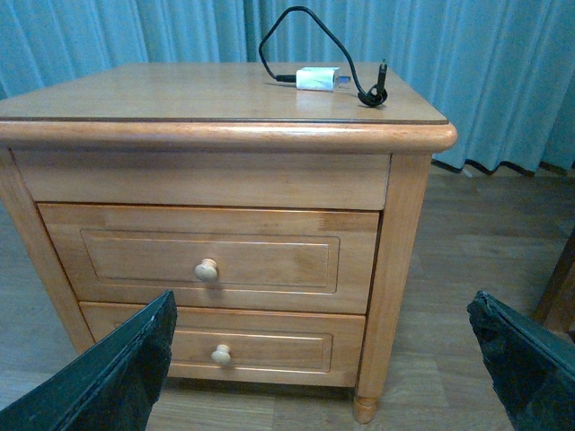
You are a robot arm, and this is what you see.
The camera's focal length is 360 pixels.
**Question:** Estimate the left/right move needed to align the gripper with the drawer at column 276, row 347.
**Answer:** 2.5 cm left.

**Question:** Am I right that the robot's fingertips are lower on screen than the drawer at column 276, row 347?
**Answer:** No.

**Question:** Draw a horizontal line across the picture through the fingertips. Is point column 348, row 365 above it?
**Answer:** No.

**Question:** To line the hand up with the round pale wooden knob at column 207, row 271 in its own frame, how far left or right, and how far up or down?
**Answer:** 9.7 cm left, 17.5 cm down.

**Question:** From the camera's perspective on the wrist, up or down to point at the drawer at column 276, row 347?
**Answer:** Down.

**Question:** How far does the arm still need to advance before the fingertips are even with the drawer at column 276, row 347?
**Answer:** 25.2 cm.

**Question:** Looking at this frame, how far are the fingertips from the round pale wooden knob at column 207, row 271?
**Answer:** 30.7 cm.

